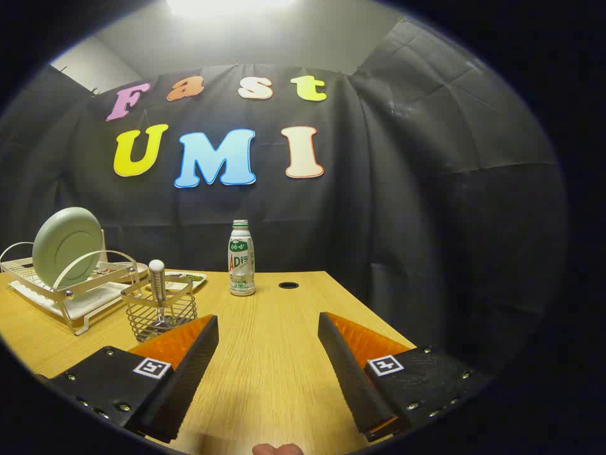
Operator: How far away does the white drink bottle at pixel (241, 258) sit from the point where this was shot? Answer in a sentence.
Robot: The white drink bottle at pixel (241, 258) sits about 443 millimetres away.
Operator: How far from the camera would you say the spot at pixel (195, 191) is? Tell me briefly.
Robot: Close to 750 millimetres.
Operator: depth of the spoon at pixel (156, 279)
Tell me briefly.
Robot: About 151 millimetres.
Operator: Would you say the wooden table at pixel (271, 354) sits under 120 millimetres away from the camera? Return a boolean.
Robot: false
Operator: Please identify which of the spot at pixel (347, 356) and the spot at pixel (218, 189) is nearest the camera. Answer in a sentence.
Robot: The spot at pixel (347, 356) is nearer.
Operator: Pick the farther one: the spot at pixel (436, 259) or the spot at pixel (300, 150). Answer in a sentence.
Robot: My answer is the spot at pixel (300, 150).
